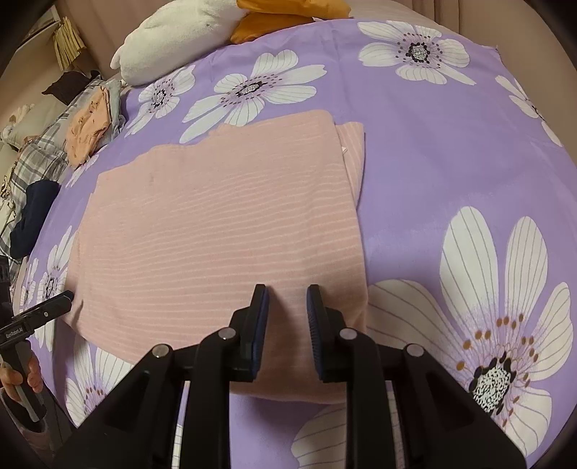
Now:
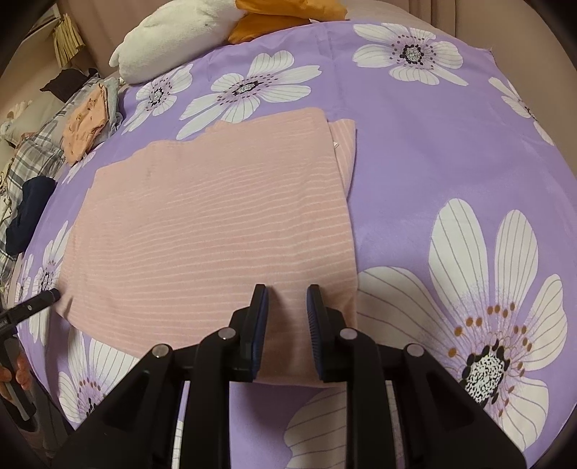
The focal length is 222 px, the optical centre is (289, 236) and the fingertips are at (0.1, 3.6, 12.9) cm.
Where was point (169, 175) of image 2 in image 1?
[172, 182]
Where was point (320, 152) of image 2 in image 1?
[328, 158]
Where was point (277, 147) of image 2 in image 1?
[283, 153]
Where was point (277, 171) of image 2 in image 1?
[283, 179]
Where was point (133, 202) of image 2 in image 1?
[136, 208]
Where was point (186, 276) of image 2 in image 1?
[192, 289]
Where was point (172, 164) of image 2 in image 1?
[176, 169]
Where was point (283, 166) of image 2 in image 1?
[289, 173]
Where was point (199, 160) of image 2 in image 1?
[202, 166]
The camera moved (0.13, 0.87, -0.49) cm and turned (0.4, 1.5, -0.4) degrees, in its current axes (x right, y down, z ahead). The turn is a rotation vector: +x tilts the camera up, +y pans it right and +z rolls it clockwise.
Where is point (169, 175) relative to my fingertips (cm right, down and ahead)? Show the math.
Match in image 1: (172, 182)
Lens distortion: too large to triangulate
Estimated depth: about 20.2 cm
Right of the camera: about -12.6 cm
Down from the camera: about -6.3 cm
Offset = (right, down, depth) - fingertips = (-12.6, -6.3, 20.2) - (0.1, 3.6, 12.9) = (-12.7, -9.9, 7.3) cm
Between the fingers? no
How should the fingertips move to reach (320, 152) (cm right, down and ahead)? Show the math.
Match in image 1: (328, 158)
Lens distortion: small
With the camera's turn undone = (328, 158) rotated by (-0.4, -1.5, 0.4) degrees = (322, 160)
Disparity in y = 160 - 152 = 8 px, too small to triangulate
Estimated depth: about 16.2 cm
Right of the camera: about 2.4 cm
Down from the camera: about -6.5 cm
Offset = (right, down, depth) - fingertips = (2.4, -6.5, 16.2) - (0.1, 3.6, 12.9) = (2.3, -10.1, 3.3) cm
Between the fingers? no
